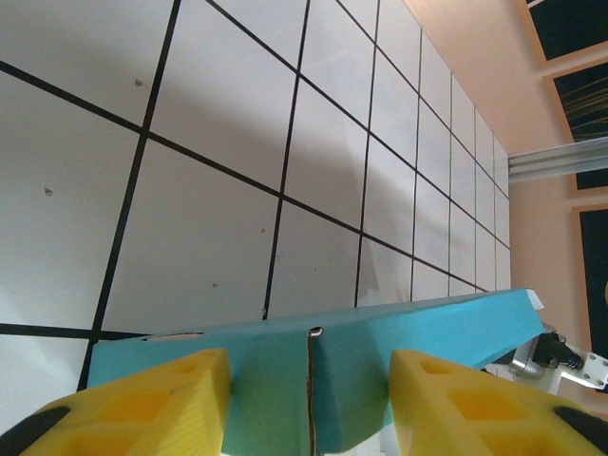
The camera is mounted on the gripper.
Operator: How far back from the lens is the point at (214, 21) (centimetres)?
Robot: About 23.0 cm.
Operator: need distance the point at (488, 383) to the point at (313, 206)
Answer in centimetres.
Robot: About 22.0 cm.
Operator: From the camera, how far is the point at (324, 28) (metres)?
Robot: About 0.317 m.
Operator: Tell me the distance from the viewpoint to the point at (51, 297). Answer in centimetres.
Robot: About 15.4 cm.
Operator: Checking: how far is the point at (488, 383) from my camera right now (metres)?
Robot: About 0.072 m.
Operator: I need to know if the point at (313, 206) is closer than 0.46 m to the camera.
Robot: Yes.
